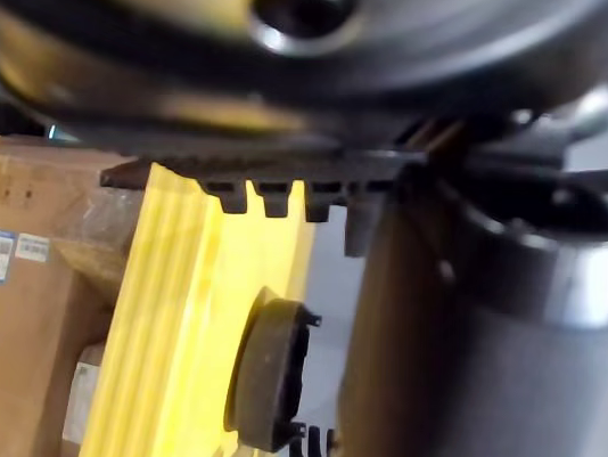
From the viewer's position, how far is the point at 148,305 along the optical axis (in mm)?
204

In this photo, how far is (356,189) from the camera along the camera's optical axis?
0.11 meters

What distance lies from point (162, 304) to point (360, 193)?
150mm

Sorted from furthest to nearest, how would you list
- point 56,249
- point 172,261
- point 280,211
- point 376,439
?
1. point 56,249
2. point 172,261
3. point 280,211
4. point 376,439

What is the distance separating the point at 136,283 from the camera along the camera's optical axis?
206 mm

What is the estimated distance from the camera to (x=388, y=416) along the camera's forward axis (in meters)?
0.06

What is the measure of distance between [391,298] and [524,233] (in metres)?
0.02

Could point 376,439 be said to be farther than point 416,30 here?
Yes

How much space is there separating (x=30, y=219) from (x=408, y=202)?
19.84 inches

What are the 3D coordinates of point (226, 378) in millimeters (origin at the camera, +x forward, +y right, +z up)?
(278, -64, -124)

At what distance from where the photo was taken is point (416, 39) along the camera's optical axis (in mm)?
41

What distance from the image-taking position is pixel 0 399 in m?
0.41

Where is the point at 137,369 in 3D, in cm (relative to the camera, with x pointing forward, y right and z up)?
(20.1, -10.0, -8.5)

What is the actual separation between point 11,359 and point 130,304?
1.129 feet

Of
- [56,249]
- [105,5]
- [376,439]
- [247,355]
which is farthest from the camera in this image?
[56,249]

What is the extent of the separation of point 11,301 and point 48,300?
0.177 ft

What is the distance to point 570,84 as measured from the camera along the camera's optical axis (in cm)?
4.6

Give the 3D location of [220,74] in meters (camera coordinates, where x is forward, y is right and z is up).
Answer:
(0.043, -0.010, 0.019)

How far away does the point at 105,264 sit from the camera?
15.28 inches

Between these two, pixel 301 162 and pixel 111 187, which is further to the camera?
pixel 111 187

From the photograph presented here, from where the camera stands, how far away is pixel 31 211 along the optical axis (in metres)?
0.42

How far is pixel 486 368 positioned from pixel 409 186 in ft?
0.10

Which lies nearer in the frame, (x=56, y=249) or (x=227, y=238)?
(x=227, y=238)
